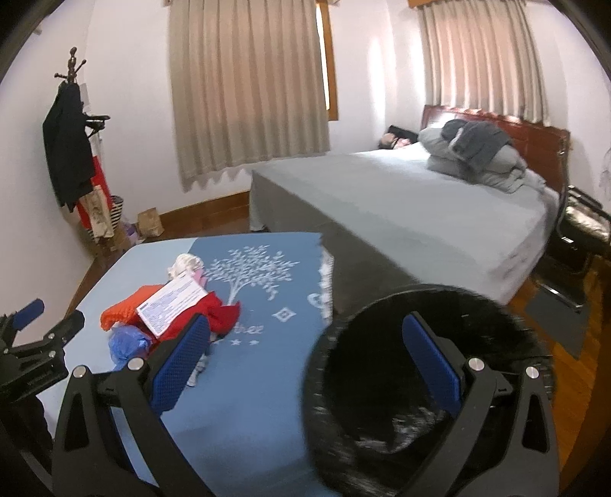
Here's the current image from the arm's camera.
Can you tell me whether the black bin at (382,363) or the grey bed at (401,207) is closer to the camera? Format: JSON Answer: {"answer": "black bin"}
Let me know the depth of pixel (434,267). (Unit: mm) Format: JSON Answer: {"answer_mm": 501}
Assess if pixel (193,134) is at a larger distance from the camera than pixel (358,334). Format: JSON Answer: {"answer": true}
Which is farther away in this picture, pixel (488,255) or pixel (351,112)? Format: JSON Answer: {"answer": "pixel (351,112)"}
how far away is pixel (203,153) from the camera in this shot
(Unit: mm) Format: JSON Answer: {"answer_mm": 1832}
